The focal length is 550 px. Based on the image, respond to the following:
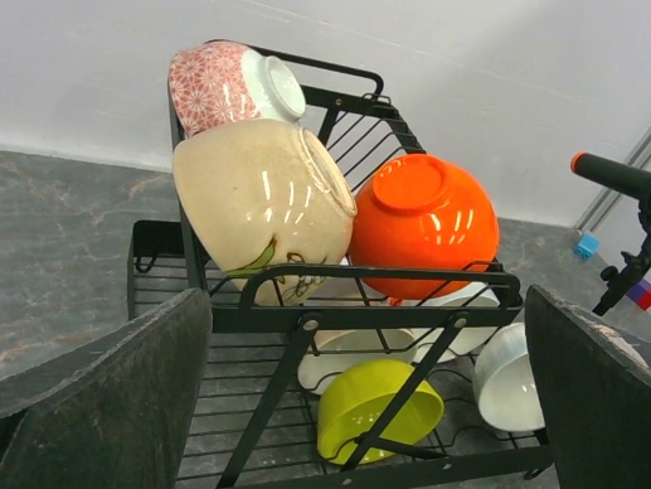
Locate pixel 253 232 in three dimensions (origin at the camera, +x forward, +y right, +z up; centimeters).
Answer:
(27.5, -3.5, 0.6)

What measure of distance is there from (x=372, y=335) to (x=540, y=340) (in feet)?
1.151

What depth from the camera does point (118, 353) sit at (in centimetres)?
10.0

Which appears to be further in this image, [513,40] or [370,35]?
[513,40]

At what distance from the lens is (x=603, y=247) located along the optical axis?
101.4 cm

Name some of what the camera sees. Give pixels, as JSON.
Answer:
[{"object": "lime bowl", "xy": [378, 405]}]

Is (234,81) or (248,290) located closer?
(248,290)

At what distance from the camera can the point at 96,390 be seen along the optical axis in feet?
0.297

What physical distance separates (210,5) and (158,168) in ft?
0.727

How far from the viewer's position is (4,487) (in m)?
0.069

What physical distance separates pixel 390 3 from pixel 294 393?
1.603 ft

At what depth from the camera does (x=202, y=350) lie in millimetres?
143

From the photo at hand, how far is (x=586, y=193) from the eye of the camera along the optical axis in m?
1.008

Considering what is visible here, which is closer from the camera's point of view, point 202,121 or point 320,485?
point 202,121

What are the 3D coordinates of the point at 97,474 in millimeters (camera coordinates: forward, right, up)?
(91, -36, -37)

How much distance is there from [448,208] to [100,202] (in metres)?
0.456

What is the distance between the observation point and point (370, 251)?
359 millimetres

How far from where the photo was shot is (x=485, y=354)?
506 mm
